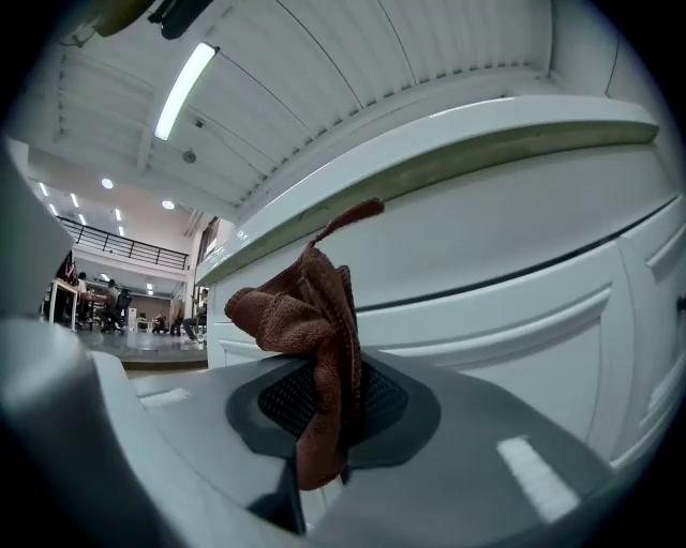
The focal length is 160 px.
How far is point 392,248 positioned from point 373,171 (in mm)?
67

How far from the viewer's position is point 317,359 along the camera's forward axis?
8.4cm

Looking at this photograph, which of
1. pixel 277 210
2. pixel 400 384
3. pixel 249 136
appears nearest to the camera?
pixel 400 384

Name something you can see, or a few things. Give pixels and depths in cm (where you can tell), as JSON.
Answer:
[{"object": "rust-brown cloth", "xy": [306, 322], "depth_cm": 8.9}, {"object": "sink cabinet", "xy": [504, 311]}]

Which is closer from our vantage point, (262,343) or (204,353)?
(262,343)

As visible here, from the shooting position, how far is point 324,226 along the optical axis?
0.580 feet

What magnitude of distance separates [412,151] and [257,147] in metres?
2.646

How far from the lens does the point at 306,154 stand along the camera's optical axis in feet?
6.277

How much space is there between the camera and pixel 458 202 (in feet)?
0.375

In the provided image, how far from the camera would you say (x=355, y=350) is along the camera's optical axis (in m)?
0.081

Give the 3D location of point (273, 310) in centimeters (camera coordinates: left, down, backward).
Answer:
(4.1, 2.5, -9.0)

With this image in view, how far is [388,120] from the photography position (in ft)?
4.860

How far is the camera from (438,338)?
10.3 centimetres

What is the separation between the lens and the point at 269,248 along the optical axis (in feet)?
0.697

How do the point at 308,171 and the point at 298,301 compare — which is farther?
the point at 308,171

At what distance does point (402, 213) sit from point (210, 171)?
3185mm

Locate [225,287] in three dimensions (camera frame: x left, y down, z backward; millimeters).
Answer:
(236, 38, -284)

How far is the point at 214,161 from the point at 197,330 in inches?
132.20
